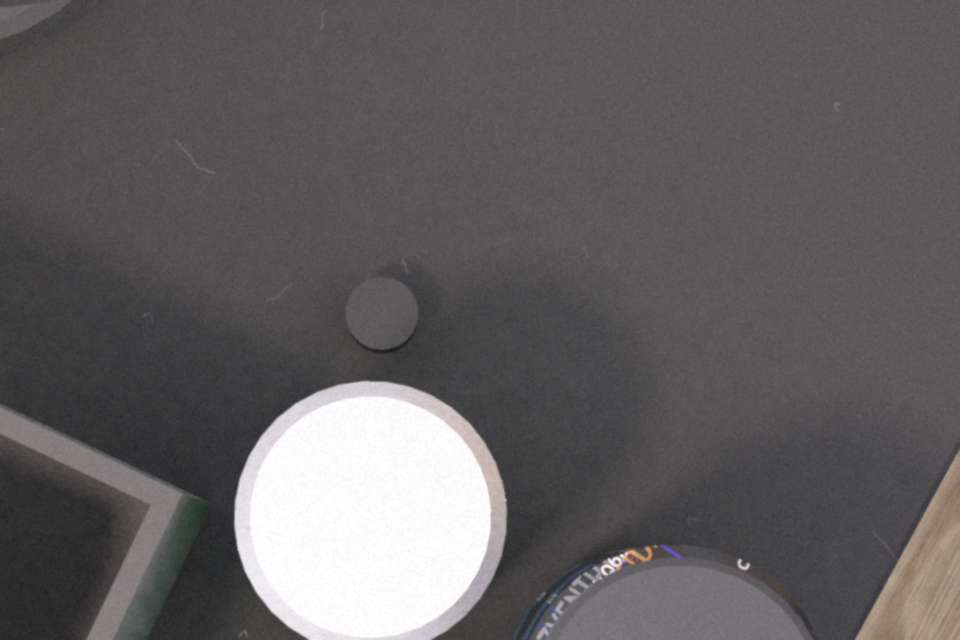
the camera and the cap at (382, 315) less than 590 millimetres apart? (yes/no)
No
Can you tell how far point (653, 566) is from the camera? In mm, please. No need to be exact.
808 millimetres
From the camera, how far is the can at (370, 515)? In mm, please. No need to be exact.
823 millimetres
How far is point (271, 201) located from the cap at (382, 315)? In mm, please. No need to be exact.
49 millimetres
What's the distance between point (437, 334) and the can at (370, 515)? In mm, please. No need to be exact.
134 millimetres
